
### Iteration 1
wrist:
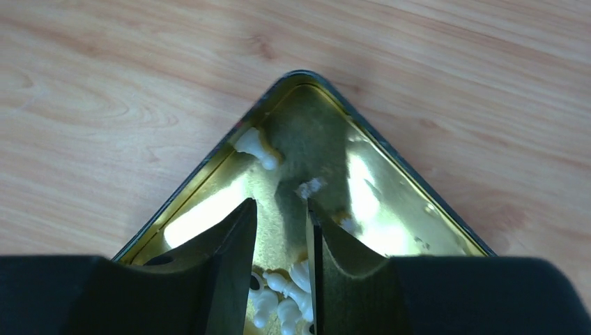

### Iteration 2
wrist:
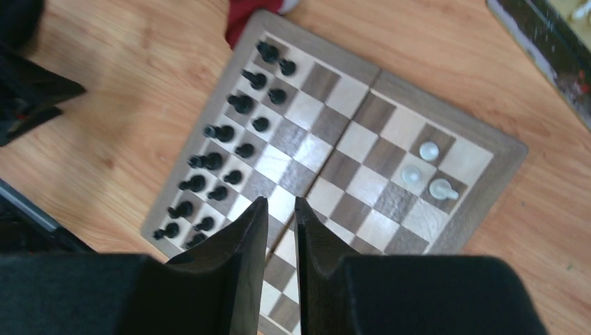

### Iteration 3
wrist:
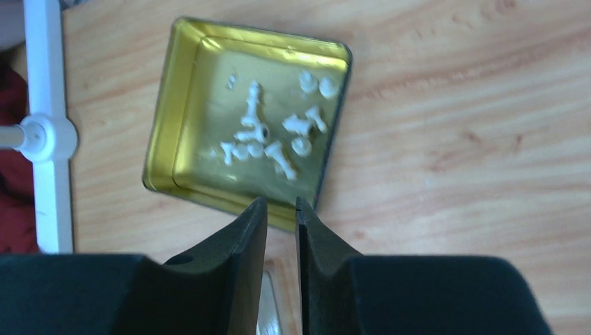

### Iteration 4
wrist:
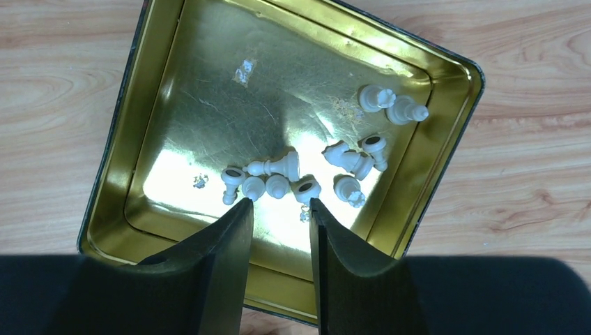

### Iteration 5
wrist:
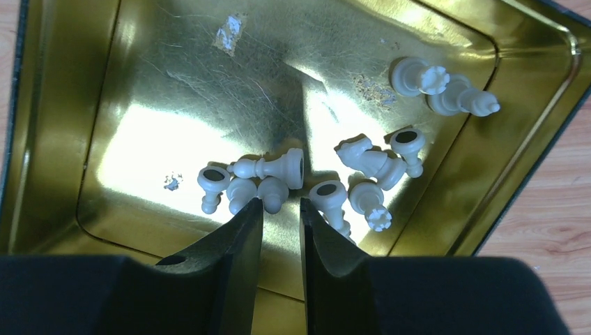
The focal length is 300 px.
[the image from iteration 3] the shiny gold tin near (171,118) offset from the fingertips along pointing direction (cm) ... 15.6
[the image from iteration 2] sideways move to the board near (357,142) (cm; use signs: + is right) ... 6.7
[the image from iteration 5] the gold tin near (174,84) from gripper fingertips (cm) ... 7.6
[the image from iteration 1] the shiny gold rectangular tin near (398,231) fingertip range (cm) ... 7.4
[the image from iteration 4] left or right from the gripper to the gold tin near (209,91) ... left
